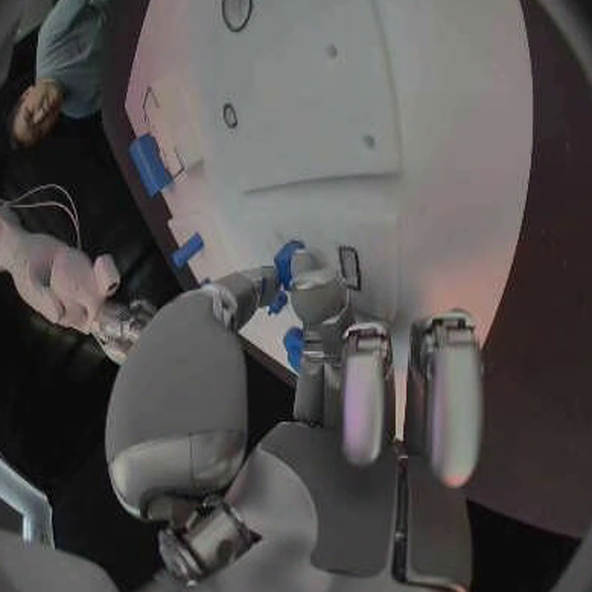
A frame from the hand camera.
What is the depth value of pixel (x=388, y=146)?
67 mm
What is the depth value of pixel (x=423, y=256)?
86 mm
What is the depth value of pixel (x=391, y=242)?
91 mm
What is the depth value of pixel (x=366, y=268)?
107 mm
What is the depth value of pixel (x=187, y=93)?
117 mm
